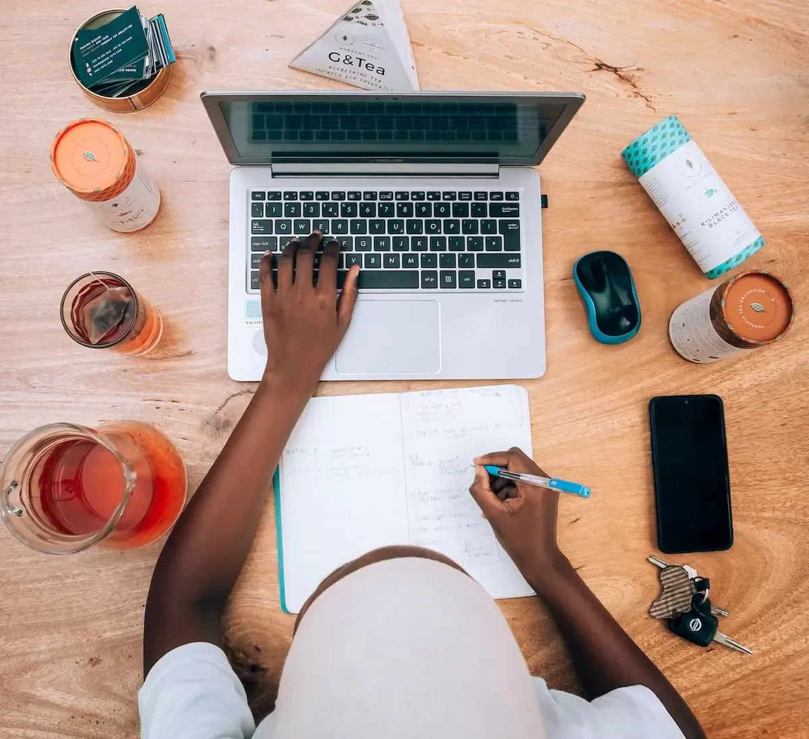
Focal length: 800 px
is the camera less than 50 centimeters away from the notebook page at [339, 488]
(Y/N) N.
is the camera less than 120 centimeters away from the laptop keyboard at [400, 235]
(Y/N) Y.
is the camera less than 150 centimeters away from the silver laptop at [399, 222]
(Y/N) Y.
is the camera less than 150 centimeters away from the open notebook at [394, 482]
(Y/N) Y.
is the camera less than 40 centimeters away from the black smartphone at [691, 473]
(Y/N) N.
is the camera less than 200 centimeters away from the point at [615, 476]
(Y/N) Y.
